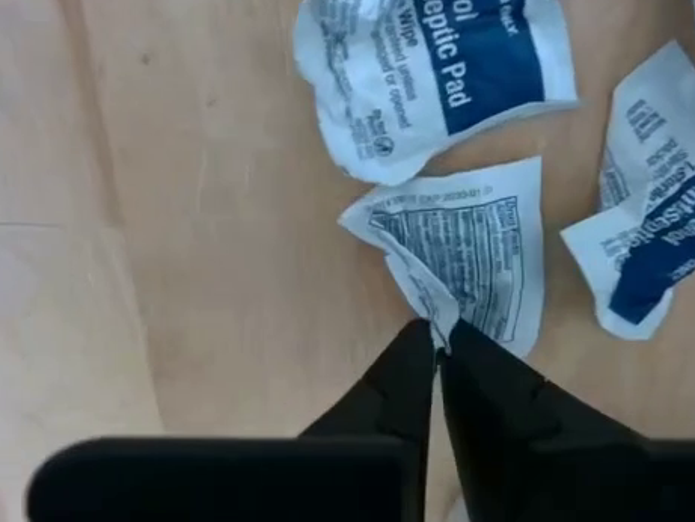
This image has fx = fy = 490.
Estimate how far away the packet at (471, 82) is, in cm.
8.6
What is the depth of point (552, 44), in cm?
8.2
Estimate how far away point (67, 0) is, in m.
0.077
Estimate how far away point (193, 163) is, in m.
0.090
